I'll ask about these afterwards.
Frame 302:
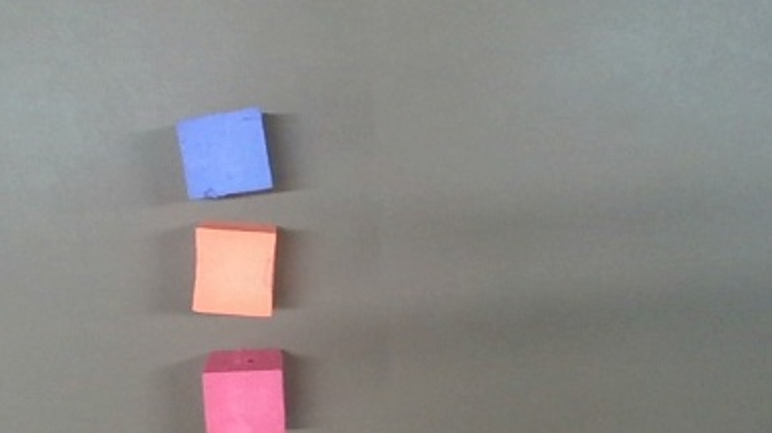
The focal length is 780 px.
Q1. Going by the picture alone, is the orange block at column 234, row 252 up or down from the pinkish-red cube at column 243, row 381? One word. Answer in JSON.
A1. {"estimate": "up"}

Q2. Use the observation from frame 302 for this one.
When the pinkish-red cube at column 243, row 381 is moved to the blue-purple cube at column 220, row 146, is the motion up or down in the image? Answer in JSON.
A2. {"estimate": "up"}

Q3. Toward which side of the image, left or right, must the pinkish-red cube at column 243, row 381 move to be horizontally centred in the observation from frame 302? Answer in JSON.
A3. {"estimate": "right"}

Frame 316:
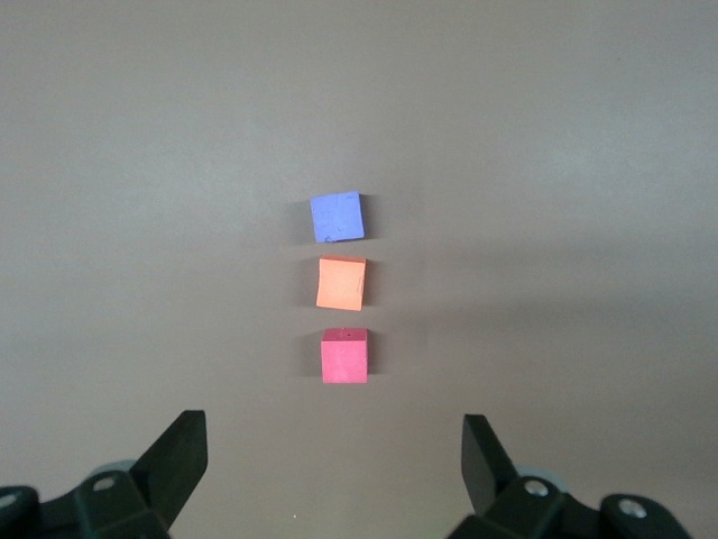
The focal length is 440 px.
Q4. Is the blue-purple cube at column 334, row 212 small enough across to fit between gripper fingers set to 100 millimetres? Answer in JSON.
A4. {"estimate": true}

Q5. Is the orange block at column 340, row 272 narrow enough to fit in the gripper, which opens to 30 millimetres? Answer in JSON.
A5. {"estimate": false}

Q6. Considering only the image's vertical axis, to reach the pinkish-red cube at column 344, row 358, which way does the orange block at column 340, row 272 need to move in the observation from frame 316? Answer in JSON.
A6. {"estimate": "down"}

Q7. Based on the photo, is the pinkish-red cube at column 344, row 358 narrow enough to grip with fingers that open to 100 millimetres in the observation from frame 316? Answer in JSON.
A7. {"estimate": true}

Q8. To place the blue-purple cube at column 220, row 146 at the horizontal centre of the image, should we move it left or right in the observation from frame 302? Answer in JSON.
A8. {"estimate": "right"}

